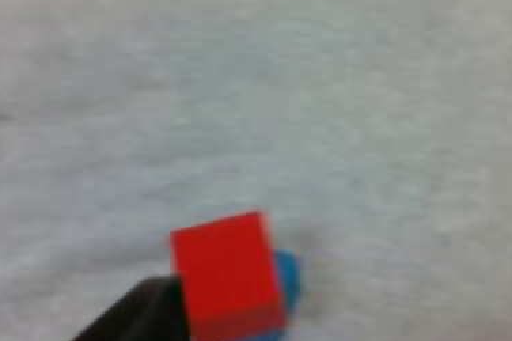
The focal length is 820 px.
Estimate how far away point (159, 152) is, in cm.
44.3
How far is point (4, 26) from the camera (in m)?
0.484
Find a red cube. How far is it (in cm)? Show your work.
Position in the image: (224, 258)
Endpoints: (214, 222), (242, 338)
Size in pixels = √((242 - 214)² + (338 - 222)²) = 119 px
Physical size ≈ 4.9 cm
Depth = focal length · physical size / size in pixels = 820 · 4.9 / 119 = 33.8 cm
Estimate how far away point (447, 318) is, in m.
0.400
